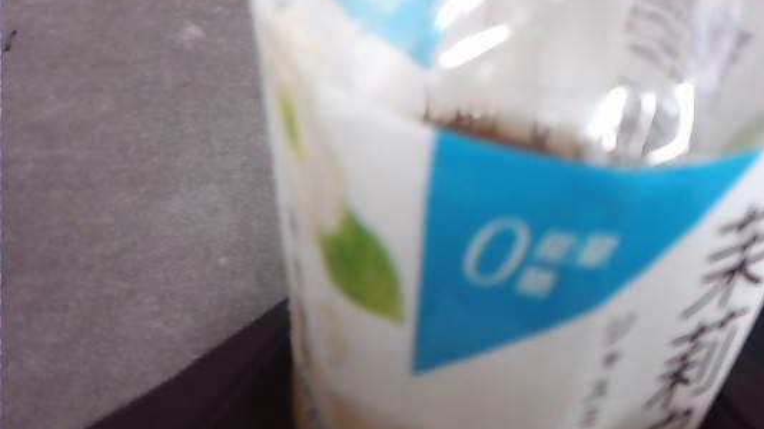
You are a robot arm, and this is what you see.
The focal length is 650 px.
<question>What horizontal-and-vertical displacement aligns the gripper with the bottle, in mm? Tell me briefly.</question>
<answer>Adjust 26 mm right and 17 mm up.</answer>
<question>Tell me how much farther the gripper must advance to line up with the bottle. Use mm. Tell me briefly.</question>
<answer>Approx. 80 mm.</answer>
